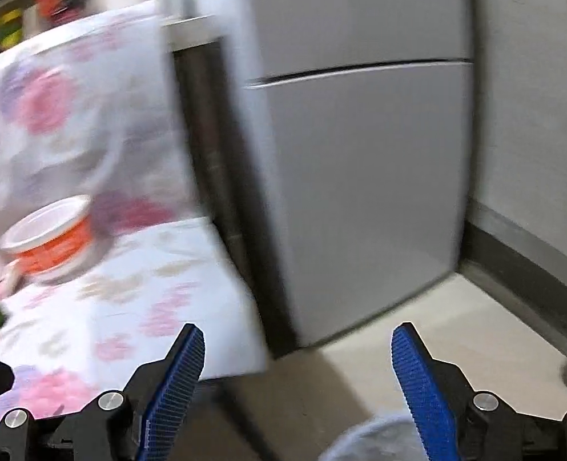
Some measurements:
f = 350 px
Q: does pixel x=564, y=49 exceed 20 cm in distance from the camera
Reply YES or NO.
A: YES.
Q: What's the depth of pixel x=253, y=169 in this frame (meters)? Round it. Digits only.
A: 0.66
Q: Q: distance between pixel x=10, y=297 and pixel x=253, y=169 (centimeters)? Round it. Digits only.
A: 48
